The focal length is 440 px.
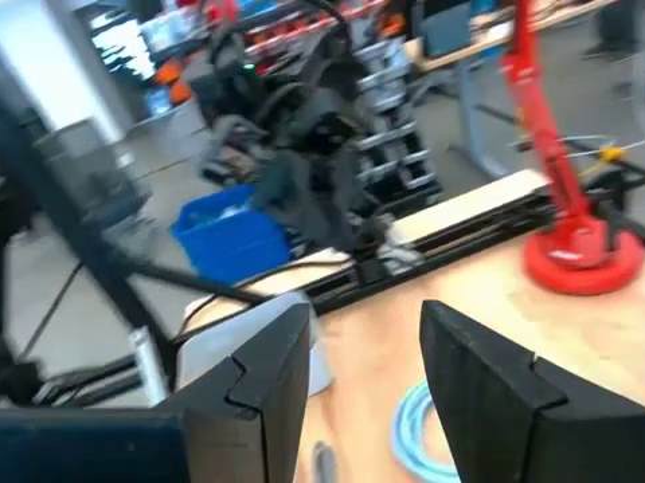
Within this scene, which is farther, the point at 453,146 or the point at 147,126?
the point at 147,126

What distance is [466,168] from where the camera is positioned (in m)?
2.660

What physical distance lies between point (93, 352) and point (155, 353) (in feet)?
6.735

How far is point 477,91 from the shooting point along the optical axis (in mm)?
3682

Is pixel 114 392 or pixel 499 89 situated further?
pixel 499 89

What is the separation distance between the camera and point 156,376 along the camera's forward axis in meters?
0.649

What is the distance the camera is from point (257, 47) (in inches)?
78.70

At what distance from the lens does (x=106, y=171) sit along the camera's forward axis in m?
3.215

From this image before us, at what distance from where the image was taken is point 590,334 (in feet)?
1.718

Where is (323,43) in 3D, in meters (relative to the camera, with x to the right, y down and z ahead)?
(0.001, -0.284, 0.623)

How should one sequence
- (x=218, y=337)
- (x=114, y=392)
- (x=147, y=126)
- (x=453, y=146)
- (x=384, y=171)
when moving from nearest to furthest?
(x=218, y=337), (x=114, y=392), (x=384, y=171), (x=453, y=146), (x=147, y=126)

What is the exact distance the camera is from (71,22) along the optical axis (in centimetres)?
451.9

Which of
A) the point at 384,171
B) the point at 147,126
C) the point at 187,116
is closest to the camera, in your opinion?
the point at 384,171

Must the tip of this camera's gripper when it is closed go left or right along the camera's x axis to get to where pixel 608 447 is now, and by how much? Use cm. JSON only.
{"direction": "right", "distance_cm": 2.0}

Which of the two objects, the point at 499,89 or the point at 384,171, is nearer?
the point at 384,171

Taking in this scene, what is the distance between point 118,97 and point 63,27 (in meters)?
0.826

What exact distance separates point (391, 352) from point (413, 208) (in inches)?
74.53

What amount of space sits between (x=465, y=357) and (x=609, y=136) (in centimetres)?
294.8

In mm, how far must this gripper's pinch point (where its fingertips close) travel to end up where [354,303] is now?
616

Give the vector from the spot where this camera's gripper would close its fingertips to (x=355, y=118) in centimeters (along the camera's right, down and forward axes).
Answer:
(2.0, -13.2, 28.9)

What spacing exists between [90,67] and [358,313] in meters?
5.214

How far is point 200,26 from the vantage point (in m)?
2.381

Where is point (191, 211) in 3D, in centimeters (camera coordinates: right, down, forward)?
(-77.7, -17.9, 257.6)

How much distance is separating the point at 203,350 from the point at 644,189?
7.208 feet

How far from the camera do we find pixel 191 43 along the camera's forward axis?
2.352 meters

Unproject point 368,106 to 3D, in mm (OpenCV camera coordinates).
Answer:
(238, -694, 2236)

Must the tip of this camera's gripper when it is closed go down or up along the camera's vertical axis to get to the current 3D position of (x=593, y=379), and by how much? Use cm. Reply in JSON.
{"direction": "down", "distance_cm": 13.4}
